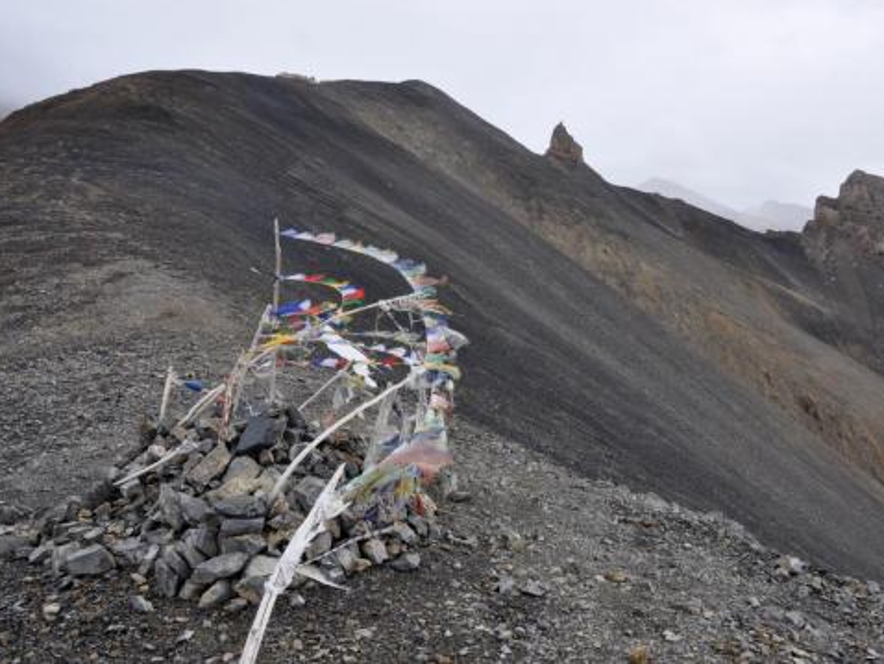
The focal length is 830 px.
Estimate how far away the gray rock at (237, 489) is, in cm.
534.0
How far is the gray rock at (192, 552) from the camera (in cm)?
508.2
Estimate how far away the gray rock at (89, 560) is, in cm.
516.0
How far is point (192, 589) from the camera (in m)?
5.035
